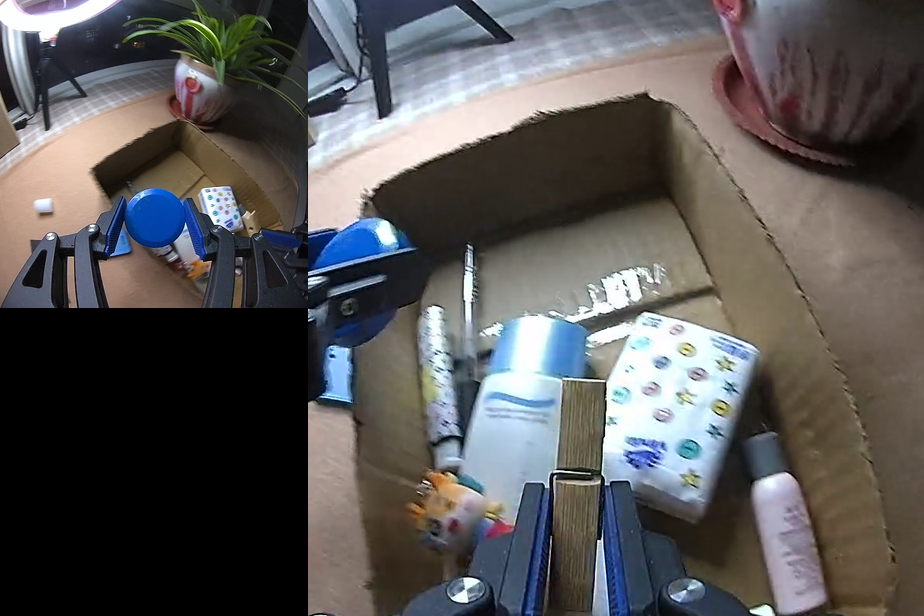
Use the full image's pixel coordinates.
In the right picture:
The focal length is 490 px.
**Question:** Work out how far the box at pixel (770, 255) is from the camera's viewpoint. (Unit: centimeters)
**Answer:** 17.1 cm from the camera.

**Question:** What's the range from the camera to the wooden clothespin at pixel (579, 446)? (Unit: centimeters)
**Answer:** Roughly 11.7 cm.

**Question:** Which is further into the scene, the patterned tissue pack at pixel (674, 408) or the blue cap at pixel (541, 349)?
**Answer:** That would be the blue cap.

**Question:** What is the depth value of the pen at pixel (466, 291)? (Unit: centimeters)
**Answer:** I'd estimate 24.9 cm.

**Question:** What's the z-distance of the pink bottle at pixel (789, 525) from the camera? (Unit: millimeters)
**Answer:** That's 160 mm.

